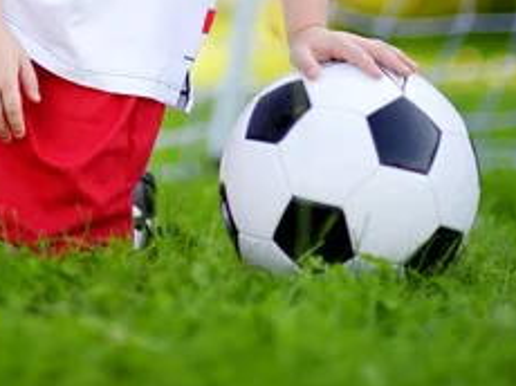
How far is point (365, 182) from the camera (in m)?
4.711
